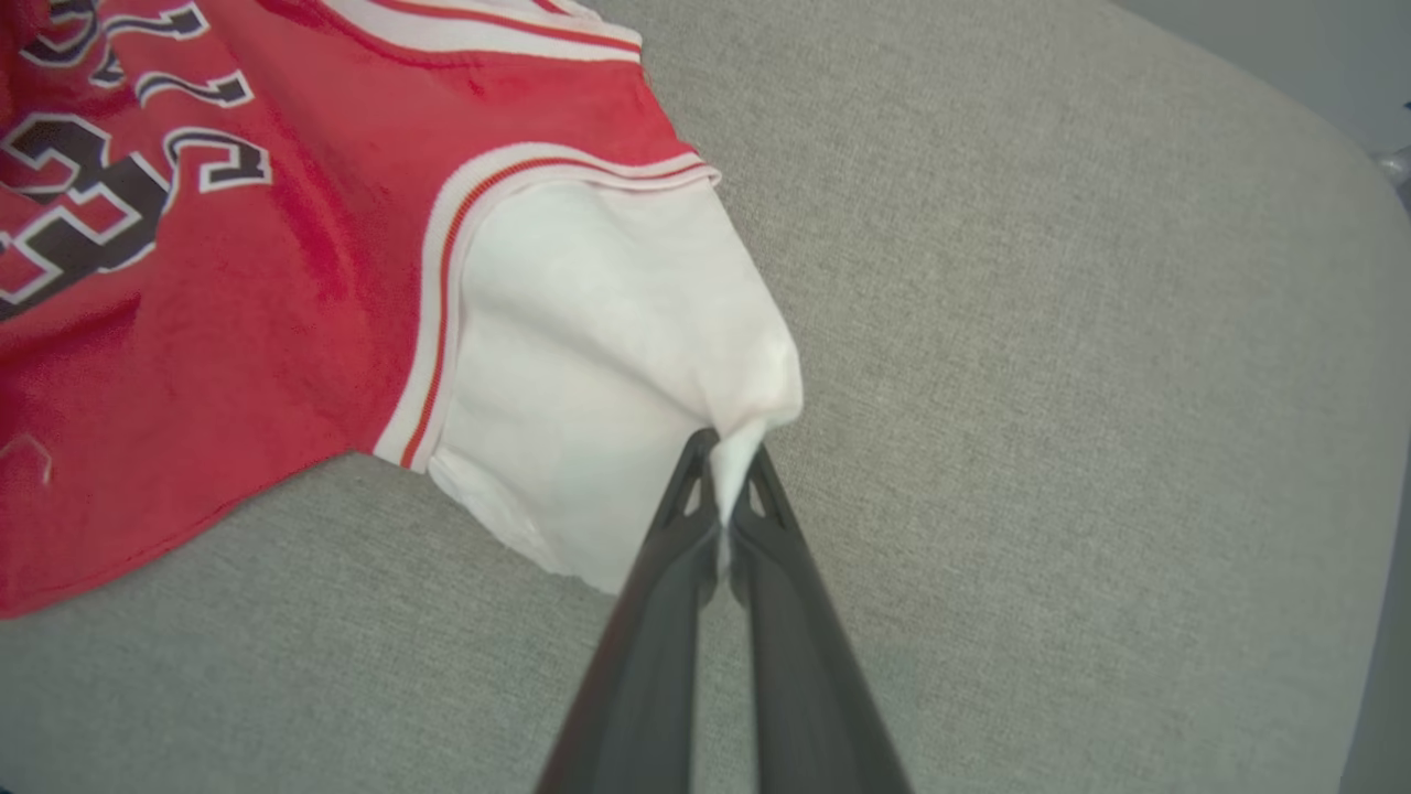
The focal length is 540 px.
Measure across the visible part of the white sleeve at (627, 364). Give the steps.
Actual size: about 12.5 cm
Opposite edges: (590, 585), (657, 193)
Apparent size = sqrt((657 - 590)^2 + (585 - 193)^2) = 398 px
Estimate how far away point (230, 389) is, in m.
0.165
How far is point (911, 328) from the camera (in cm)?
19.4
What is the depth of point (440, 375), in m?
0.166
